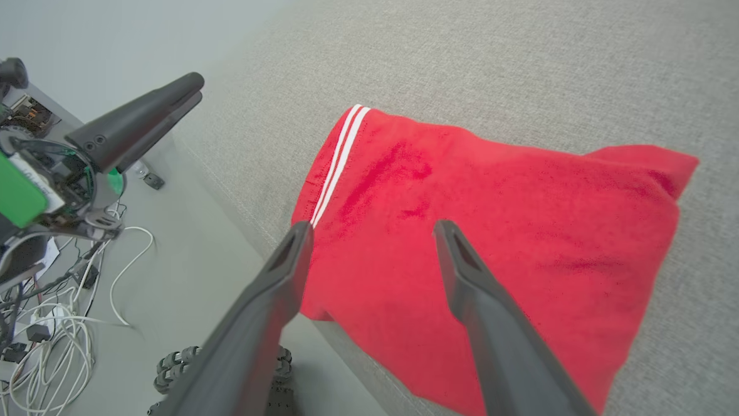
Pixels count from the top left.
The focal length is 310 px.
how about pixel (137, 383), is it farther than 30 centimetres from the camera Yep.
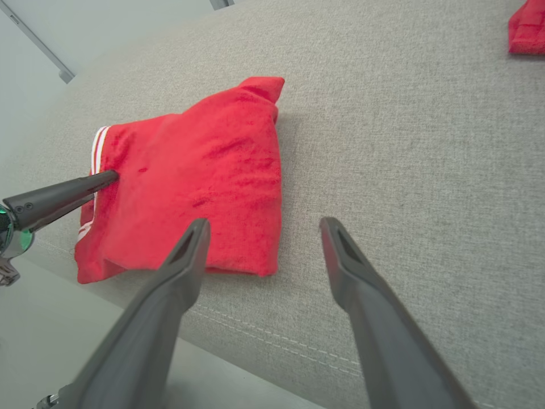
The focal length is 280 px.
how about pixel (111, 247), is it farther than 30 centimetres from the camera Nope.
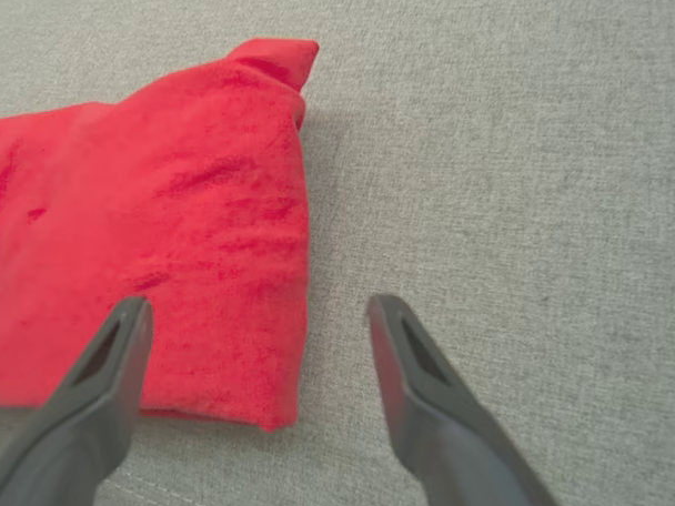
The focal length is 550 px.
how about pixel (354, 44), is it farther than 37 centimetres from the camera Nope.
